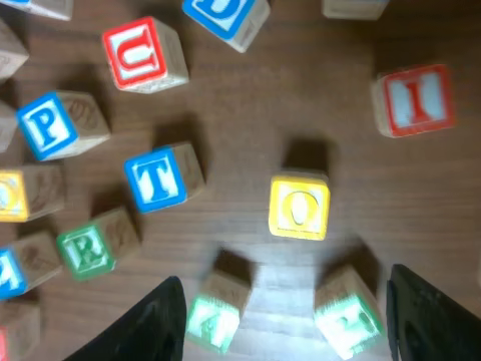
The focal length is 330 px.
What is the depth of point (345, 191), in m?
0.196
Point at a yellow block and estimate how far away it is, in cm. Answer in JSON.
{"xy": [299, 200], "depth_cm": 16.9}
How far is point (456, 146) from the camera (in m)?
0.183
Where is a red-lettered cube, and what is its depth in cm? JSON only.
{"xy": [143, 48], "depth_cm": 16.6}
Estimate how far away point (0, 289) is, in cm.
20.7
